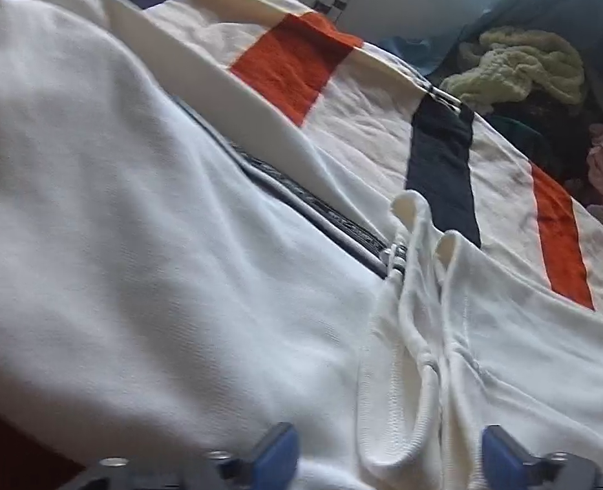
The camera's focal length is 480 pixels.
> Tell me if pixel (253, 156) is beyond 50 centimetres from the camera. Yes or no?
No
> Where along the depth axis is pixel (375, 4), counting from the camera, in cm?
Approximately 153.3 centimetres
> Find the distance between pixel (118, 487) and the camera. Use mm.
Approximately 83 millimetres
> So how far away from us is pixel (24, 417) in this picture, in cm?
Approximately 14.0 centimetres
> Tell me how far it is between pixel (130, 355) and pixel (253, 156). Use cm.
Approximately 19.5 centimetres
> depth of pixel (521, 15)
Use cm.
Approximately 140.4 centimetres
